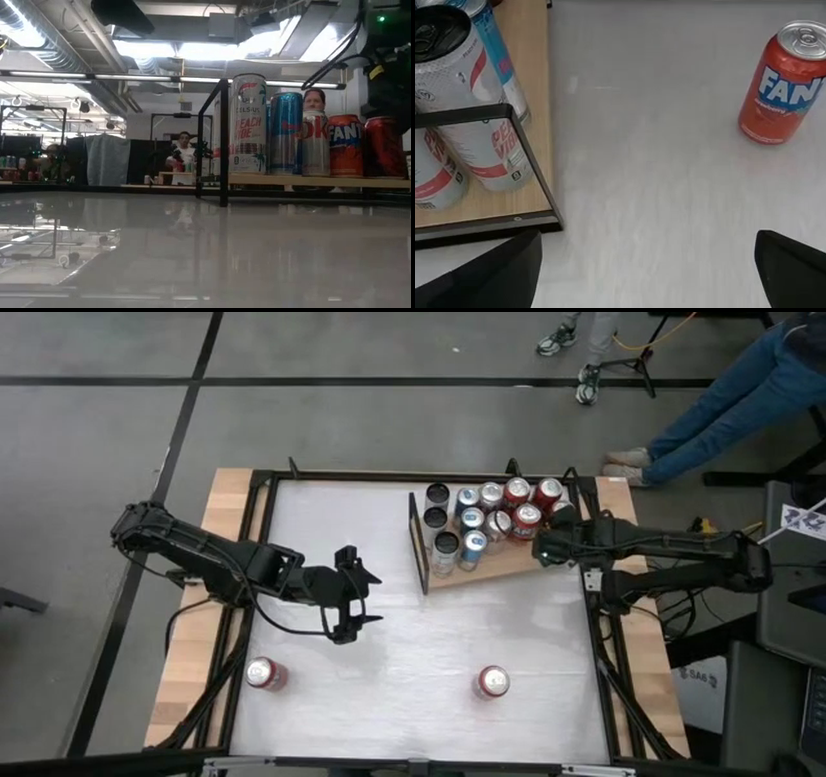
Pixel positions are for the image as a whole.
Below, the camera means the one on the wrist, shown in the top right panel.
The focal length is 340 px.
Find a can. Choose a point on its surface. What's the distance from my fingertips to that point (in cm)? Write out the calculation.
Where the fingertips would meet: pixel (645, 244), depth ≈ 11.0 cm
Can: pixel (790, 83), depth ≈ 30.8 cm
Forward = object depth − fingertip depth = 30.8 − 11.0 = 19.8 cm
Right of the fingertips ≈ 15.1 cm
Down from the fingertips ≈ -11.3 cm
Total distance = √(forward² + right² + down²) = √(19.8² + 15.1² + (-11.3)²) = 27.3 cm
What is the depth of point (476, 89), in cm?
22.0
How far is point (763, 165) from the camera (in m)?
0.377
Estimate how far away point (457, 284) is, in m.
0.068
